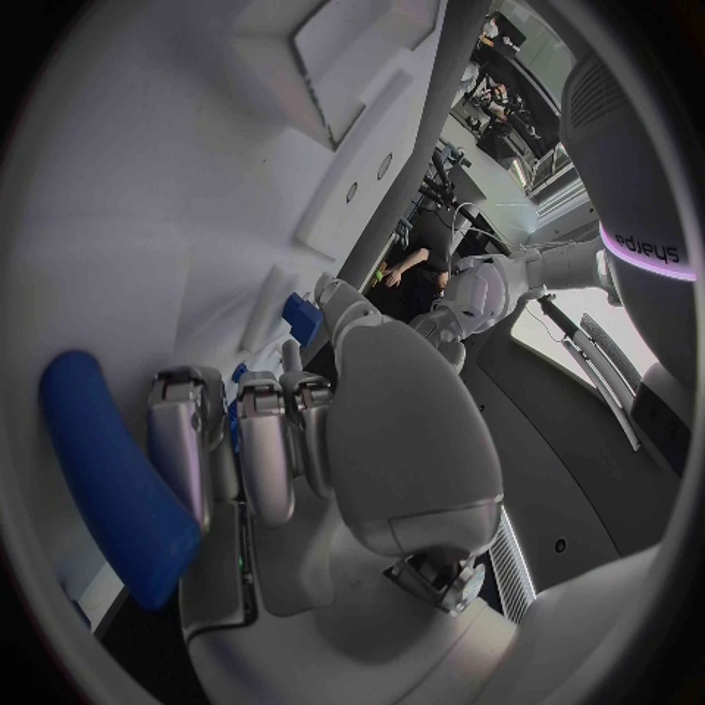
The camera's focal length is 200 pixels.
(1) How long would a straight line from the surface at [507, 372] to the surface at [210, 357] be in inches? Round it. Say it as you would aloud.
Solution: one hundred three inches
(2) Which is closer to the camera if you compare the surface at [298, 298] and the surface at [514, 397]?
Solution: the surface at [298, 298]
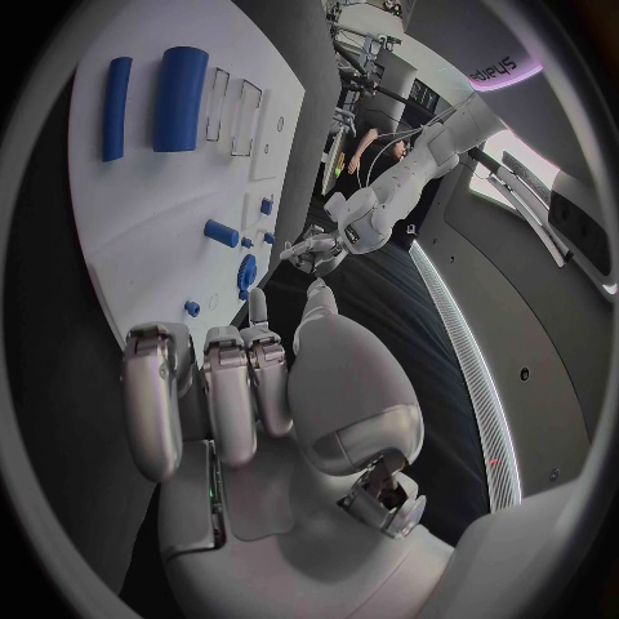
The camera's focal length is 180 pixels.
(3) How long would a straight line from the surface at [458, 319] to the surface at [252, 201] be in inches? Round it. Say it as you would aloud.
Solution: eighty-one inches
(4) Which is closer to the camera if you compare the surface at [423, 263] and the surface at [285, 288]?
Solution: the surface at [285, 288]
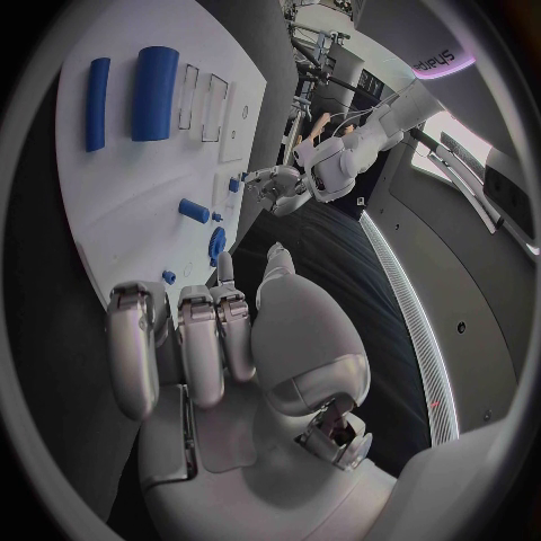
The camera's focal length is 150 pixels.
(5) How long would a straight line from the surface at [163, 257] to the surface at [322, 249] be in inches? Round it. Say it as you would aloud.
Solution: fifty-seven inches
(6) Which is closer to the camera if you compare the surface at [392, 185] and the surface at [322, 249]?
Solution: the surface at [322, 249]
